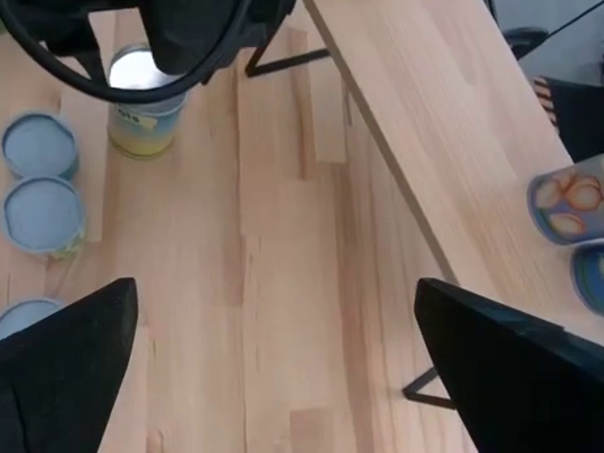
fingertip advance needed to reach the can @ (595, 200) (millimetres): 216
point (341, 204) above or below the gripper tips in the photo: above
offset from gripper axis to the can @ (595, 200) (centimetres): 26.7 to the right, 4.3 down
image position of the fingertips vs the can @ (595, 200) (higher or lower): lower
